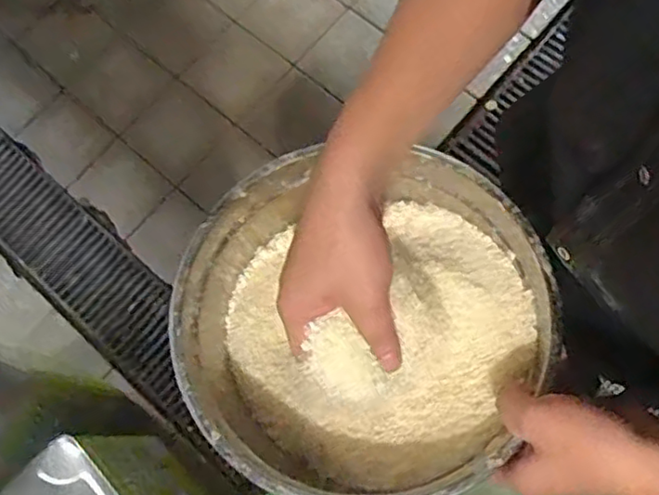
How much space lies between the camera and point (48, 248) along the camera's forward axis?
1533mm

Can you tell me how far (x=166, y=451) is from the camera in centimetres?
122.5

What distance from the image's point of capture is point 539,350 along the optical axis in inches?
17.92

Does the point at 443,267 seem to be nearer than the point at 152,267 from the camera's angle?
Yes

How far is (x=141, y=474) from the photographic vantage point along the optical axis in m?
1.16

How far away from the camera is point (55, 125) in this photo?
5.049 feet

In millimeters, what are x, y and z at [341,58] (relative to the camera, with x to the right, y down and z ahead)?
(30, -487, 1627)

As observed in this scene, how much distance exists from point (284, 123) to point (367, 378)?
126.9 centimetres

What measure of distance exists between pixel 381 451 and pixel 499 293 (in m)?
0.15

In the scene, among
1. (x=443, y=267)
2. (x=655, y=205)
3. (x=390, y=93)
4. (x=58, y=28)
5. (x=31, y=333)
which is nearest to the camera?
(x=655, y=205)

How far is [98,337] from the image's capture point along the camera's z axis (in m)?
1.45

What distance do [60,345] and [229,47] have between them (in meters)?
0.84

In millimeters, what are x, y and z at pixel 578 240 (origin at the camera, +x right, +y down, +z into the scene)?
(145, -4, 363)

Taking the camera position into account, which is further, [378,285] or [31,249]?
[31,249]

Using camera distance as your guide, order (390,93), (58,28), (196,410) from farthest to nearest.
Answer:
(58,28)
(196,410)
(390,93)

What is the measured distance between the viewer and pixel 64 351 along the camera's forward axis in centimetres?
141.9

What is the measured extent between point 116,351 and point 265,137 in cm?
62.7

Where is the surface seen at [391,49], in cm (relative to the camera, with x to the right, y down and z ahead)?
(3.7, -11.9, 37.9)

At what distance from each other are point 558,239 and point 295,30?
4.545 ft

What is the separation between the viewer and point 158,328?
145.0cm

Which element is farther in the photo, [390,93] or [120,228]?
[120,228]

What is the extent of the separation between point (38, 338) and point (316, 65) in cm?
92.9

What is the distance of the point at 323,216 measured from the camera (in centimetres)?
39.3
